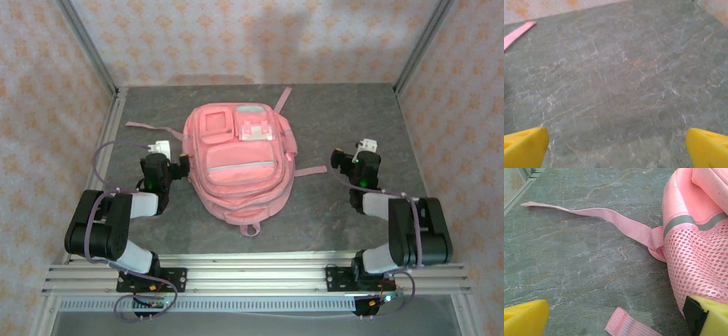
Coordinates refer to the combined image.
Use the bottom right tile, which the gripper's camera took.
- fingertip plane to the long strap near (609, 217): 15.7 centimeters
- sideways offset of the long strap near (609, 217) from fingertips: 1.1 centimeters to the left
